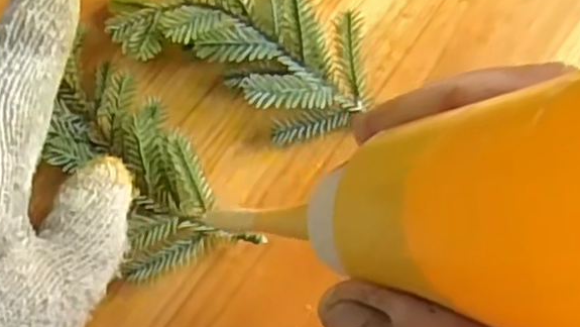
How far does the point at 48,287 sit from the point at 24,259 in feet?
0.038

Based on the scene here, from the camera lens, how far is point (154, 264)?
0.877 feet

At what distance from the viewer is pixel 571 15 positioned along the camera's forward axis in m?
0.317

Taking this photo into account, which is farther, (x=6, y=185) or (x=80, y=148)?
(x=80, y=148)

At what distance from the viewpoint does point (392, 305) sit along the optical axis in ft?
0.490

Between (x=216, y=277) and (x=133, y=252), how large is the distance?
33mm

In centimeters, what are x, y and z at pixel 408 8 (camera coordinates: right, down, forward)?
(5.0, -6.6, 31.3)

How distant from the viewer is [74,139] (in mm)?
277

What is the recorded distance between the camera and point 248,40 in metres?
0.284

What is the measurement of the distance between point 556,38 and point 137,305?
206 mm

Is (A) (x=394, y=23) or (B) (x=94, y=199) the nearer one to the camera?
(B) (x=94, y=199)

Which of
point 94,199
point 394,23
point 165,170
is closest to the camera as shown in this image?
point 94,199

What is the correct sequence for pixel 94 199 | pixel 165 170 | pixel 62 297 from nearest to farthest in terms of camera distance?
pixel 62 297 → pixel 94 199 → pixel 165 170

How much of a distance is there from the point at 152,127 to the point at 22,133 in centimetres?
5.8

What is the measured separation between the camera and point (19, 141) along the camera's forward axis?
231mm

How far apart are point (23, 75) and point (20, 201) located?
0.044 metres

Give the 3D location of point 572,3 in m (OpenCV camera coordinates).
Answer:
(0.120, -0.068, 0.320)

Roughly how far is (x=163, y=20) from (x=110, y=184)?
7.0cm

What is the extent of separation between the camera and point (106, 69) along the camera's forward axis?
28.7 cm

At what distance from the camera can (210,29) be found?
283 millimetres

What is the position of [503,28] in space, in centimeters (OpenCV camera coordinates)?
(9.0, -5.7, 31.4)

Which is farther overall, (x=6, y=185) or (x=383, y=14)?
(x=383, y=14)

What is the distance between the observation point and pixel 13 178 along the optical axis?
0.227 meters
